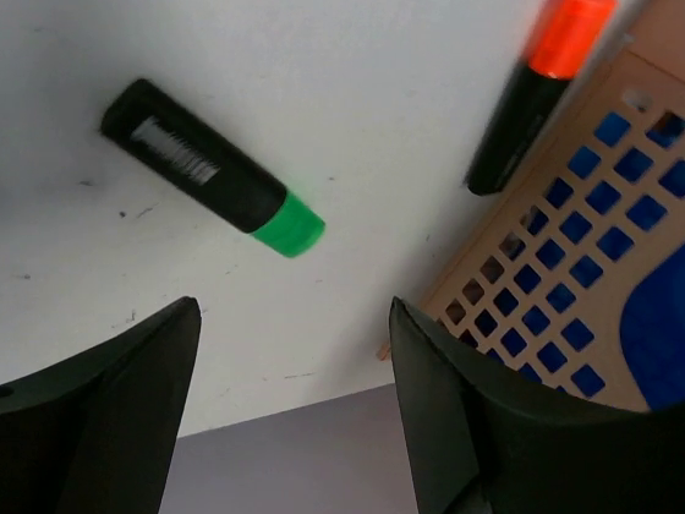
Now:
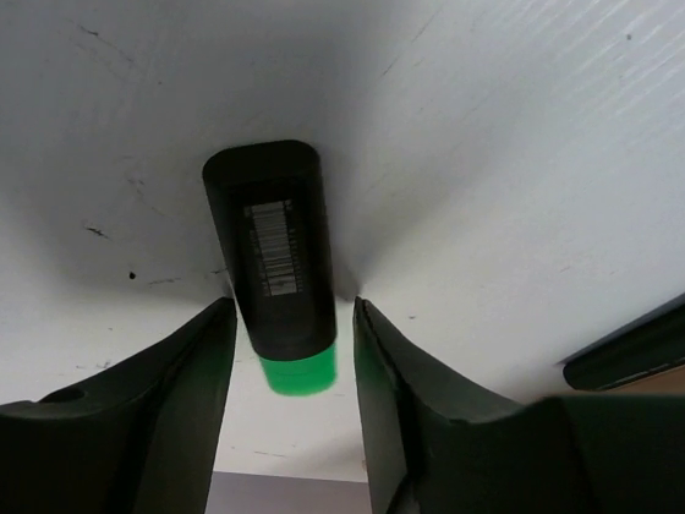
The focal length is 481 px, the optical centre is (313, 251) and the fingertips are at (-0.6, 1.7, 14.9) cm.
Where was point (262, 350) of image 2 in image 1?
[241, 226]
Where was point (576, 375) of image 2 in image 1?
[477, 184]
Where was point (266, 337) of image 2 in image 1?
[234, 213]
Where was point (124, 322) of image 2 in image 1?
[132, 264]
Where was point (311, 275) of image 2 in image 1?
[221, 151]
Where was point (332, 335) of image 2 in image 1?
[281, 185]
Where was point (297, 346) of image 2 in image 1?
[262, 208]
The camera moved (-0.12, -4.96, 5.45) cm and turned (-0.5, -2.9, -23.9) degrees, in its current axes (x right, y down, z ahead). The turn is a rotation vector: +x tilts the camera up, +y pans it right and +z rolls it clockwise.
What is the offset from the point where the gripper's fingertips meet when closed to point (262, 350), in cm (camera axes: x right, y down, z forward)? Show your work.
Match in image 1: (241, 226)
Lens distortion: small
Corrected for the turn = (241, 226) rotated by (0.5, 2.9, 23.9) degrees = (282, 200)
Parallax in y = 200 − 350 = -150 px
Pixels from centre = 200 − 251 = -51 px
Depth = (focal length × move down − pixels from centre × move ahead) / parallax = (481 × (-4.96) − (-51) × 5.45) / (-150) = (-2385.76 − (-277.95)) / (-150) = -2107.81 / (-150) = 14.1 cm
Right of the camera = (x − centre x) × depth / focal length = (262 − 313) × 14.1 / 481 = -1.5 cm
Down from the camera = (y − centre y) × depth / focal length = (350 − 251) × 14.1 / 481 = 2.9 cm
Offset = (right, down, depth) − fingertips = (-1.5, 2.9, 14.1) − (-0.6, 1.7, 14.9) = (-0.9, 1.2, -0.8) cm
Between the fingers? yes
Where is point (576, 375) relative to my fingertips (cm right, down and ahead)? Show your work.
Match in image 1: (477, 184)
Lens distortion: small
Corrected for the turn = (477, 184) rotated by (0.5, 2.9, 23.9) degrees = (518, 257)
Parallax in y = 257 − 375 = -118 px
Pixels from centre = 257 − 251 = 6 px
Depth = (focal length × move down − pixels from centre × move ahead) / parallax = (481 × (-4.96) − 6 × 5.45) / (-118) = (-2385.76 − 32.7) / (-118) = -2418.46 / (-118) = 20.5 cm
Right of the camera ≈ 11.4 cm
Down from the camera ≈ 5.3 cm
Offset = (right, down, depth) − fingertips = (11.4, 5.3, 20.5) − (-0.6, 1.7, 14.9) = (12.0, 3.6, 5.6) cm
Between the fingers? no
